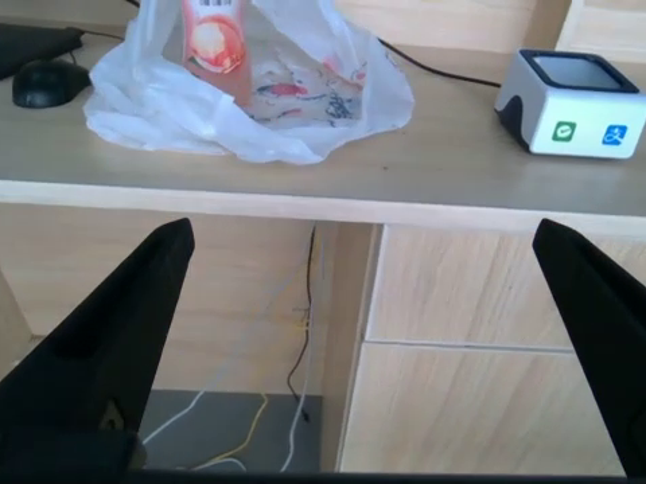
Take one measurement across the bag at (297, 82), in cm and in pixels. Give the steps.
Real size ≈ 30.0 cm
Edge pixels: (93, 82), (407, 82)
Size in the image = 407 - 93 = 314 px
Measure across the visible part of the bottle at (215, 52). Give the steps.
Real size ≈ 5.7 cm
Edge pixels: (184, 54), (246, 51)
Size in the image = √((246 - 184)² + (54 - 51)²) = 62 px
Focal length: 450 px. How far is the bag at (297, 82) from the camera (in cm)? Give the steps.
Distance = focal length · real size / size in the image = 450 · 30.0 / 314 = 43.0 cm
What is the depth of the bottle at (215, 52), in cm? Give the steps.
Distance = focal length · real size / size in the image = 450 · 5.7 / 62 = 41.4 cm
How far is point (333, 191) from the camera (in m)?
0.329
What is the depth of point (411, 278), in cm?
36.9
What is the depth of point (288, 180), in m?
0.337
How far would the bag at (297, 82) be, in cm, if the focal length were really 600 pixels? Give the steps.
Distance = focal length · real size / size in the image = 600 · 30.0 / 314 = 57.3 cm
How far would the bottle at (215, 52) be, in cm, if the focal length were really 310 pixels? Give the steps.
Distance = focal length · real size / size in the image = 310 · 5.7 / 62 = 28.5 cm
